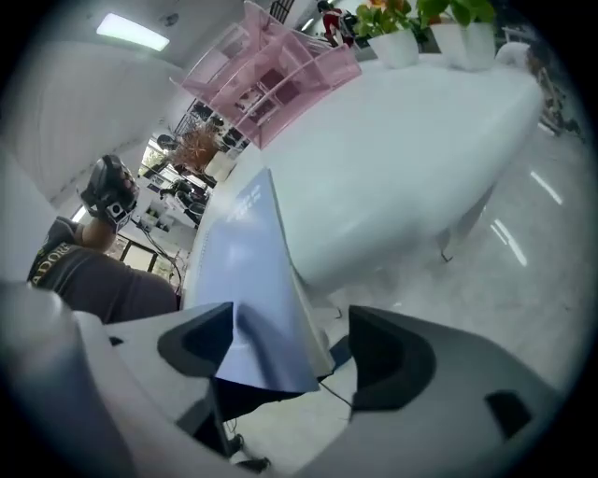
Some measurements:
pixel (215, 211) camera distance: 0.41 m
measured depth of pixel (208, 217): 0.45 m
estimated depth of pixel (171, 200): 2.55 m
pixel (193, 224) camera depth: 3.98 m
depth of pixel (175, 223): 3.57 m
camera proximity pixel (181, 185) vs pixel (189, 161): pixel (189, 161)
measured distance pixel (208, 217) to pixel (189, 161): 0.21 m
